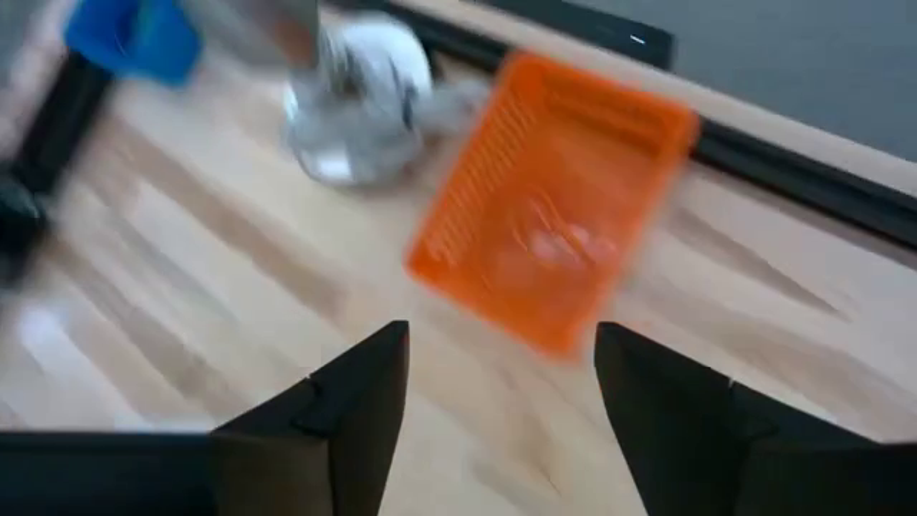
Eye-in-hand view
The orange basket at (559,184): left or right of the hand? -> right
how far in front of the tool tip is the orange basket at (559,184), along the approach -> 21.6 centimetres
